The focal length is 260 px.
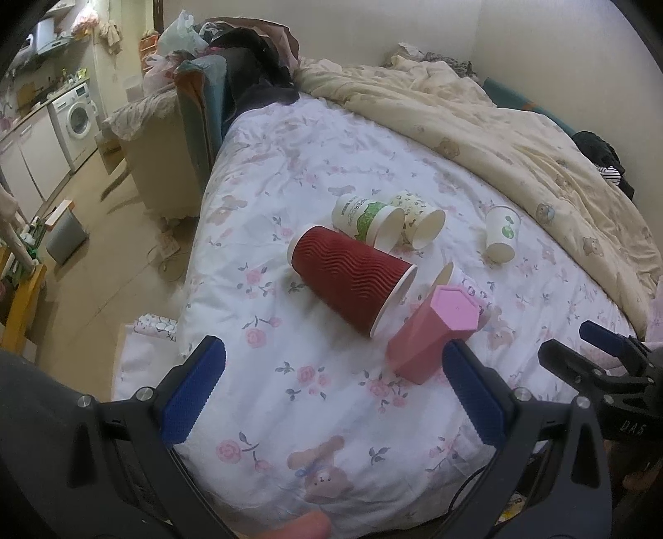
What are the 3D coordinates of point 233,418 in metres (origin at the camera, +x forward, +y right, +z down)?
(0.176, -0.084, 0.129)

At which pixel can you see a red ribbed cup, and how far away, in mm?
[352,277], 240 mm

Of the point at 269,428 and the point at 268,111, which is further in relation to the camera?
the point at 268,111

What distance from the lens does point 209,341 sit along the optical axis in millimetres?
99

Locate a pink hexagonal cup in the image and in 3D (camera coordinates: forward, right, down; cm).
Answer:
(431, 331), at (19.6, 8.1, 5.4)

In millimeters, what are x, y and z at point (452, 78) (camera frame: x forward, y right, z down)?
(938, 612, -959)

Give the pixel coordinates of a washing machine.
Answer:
(76, 116)

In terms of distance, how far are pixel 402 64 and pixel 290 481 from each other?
5.168 ft

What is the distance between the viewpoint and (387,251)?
1.145ft

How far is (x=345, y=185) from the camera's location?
0.442 meters

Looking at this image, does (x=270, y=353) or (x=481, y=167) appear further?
(x=481, y=167)

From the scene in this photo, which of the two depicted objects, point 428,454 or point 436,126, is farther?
point 436,126

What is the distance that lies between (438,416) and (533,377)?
0.155 metres

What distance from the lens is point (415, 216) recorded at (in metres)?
0.330

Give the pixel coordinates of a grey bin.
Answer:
(66,231)

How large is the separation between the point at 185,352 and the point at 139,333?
48.4 cm

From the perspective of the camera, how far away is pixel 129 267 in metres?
0.821

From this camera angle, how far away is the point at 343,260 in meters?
0.248

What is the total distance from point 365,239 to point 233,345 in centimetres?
19.7

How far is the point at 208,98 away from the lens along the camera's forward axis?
0.398m

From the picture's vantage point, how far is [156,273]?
81.9 cm
